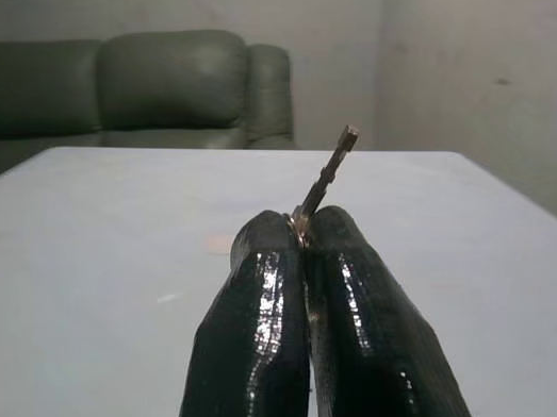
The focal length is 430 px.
The camera sees the keys seen at <328, 171> at a depth of 123 millimetres.
Pixel <312, 218> lies at roughly 96 millimetres from the camera.
The distance from the camera to pixel <175, 254> is 433 millimetres.
The camera sees pixel <42, 182> at a depth of 750 millimetres.
The distance between the lens and pixel <543, 33> is 793 millimetres.
The picture puts pixel <150, 267> at a depth of 409 millimetres.
The estimated depth of pixel <273, 256> from the camera is 74 millimetres.
